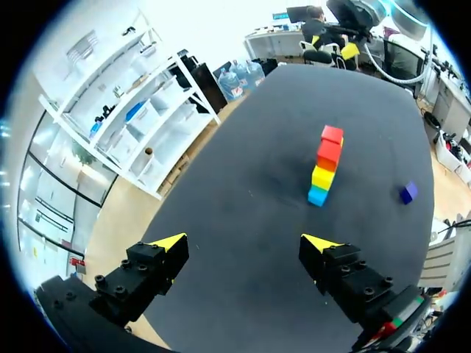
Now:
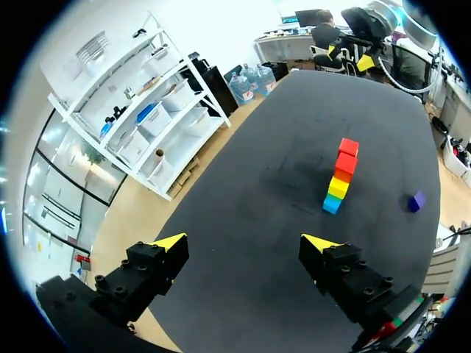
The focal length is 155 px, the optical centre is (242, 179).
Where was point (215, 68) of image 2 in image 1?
[204, 64]
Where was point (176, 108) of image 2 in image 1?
[164, 106]
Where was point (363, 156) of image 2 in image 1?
[349, 147]
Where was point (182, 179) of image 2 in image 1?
[171, 177]
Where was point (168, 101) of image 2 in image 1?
[157, 98]
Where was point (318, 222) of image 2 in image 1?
[303, 215]
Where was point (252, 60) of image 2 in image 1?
[243, 57]
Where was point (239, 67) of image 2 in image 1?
[228, 63]
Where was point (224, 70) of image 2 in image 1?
[214, 67]
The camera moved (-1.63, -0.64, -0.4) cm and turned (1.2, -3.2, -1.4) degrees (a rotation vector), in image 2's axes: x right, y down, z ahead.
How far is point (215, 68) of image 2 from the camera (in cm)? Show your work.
Match in image 1: (204, 64)
Lens distortion: too large to triangulate
Depth by eye: about 144.4 cm
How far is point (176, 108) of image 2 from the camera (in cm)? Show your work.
Match in image 1: (164, 106)
Lens distortion: too large to triangulate
Depth by eye: about 129.1 cm
